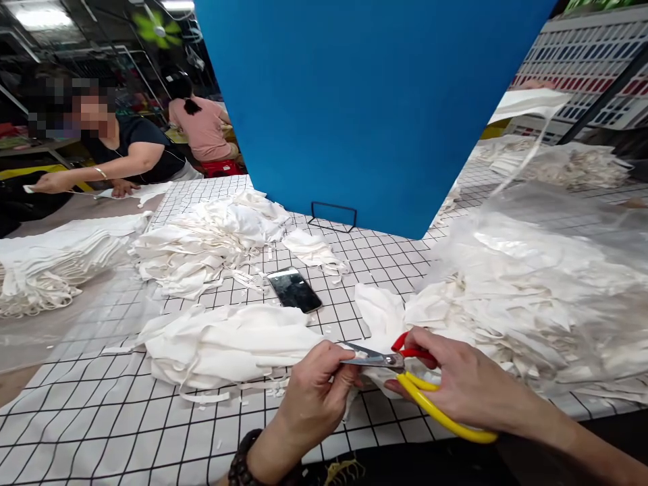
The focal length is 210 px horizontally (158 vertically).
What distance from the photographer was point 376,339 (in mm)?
381

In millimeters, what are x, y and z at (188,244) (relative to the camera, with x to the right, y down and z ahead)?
(-354, 5, 534)

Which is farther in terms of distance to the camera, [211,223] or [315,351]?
[211,223]

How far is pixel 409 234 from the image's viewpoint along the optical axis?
0.616 metres

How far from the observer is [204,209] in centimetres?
65.7

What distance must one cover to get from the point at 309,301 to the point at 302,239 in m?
0.249

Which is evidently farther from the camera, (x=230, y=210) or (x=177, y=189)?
(x=177, y=189)

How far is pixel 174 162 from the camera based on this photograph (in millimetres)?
1035

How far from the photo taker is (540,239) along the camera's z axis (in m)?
0.478

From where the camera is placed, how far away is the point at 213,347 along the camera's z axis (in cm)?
37.4

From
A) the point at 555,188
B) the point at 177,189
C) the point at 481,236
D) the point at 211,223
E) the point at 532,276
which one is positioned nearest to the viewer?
the point at 532,276

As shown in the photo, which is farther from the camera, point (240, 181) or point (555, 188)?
point (240, 181)

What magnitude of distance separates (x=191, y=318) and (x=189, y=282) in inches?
4.71

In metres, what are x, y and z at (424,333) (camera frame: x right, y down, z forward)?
(0.114, 0.136, 0.246)

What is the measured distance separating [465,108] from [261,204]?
0.574 metres

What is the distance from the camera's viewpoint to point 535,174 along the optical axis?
82.9 cm

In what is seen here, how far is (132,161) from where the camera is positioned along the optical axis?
2.715ft

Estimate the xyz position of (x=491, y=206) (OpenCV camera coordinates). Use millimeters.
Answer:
(521, -154, 690)

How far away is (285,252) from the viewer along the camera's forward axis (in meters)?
0.599

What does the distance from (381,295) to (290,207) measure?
49.5 centimetres

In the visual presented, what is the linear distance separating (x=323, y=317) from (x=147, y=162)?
1.064 metres

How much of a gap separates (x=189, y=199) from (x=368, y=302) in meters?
0.880

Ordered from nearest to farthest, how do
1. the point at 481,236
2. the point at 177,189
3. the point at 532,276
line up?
the point at 532,276 → the point at 481,236 → the point at 177,189
